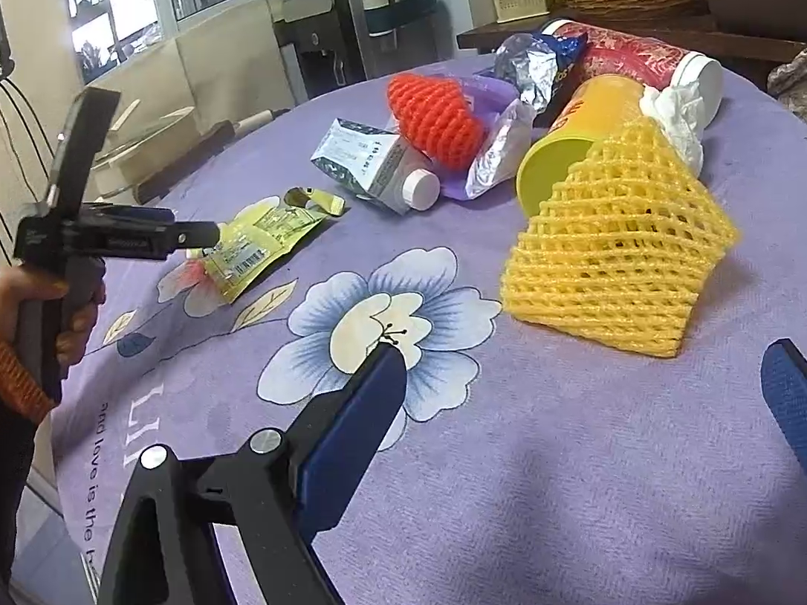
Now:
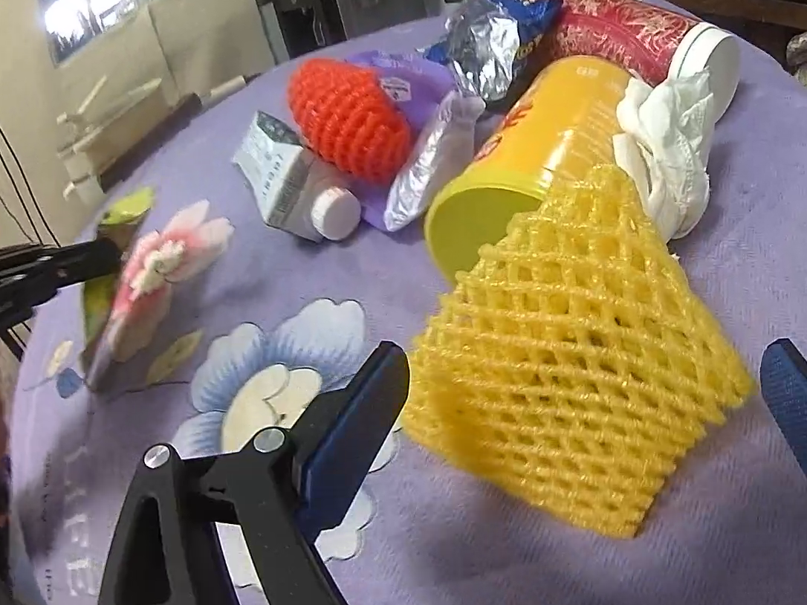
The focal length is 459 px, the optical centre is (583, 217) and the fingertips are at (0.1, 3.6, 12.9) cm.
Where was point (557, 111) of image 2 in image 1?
[600, 106]
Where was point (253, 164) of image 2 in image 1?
[344, 153]
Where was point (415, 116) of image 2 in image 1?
[481, 120]
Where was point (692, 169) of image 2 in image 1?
[691, 140]
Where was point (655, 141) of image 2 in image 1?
[665, 120]
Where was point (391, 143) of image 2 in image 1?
[473, 134]
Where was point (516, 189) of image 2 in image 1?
[585, 140]
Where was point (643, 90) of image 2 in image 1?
[655, 91]
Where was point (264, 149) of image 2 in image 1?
[357, 141]
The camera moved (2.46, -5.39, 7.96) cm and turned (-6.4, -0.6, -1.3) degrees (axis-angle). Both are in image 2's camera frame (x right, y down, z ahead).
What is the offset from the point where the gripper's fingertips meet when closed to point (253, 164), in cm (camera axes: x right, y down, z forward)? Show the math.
Match in image 1: (344, 153)
Lens distortion: too large to triangulate
Depth by eye ≈ 22.2 cm
Right of the camera ≈ -19.9 cm
Down from the camera ≈ -3.2 cm
Offset = (right, down, depth) - fingertips = (-19.9, -3.2, 22.2) - (0.1, 3.6, 12.9) = (-20.0, -6.8, 9.3) cm
Between the fingers? no
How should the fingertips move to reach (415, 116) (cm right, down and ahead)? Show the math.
Match in image 1: (481, 120)
Lens distortion: too large to triangulate
Depth by eye ≈ 21.9 cm
Right of the camera ≈ -8.6 cm
Down from the camera ≈ -5.2 cm
Offset = (right, down, depth) - fingertips = (-8.6, -5.2, 21.9) - (0.1, 3.6, 12.9) = (-8.7, -8.8, 9.0) cm
Between the fingers? no
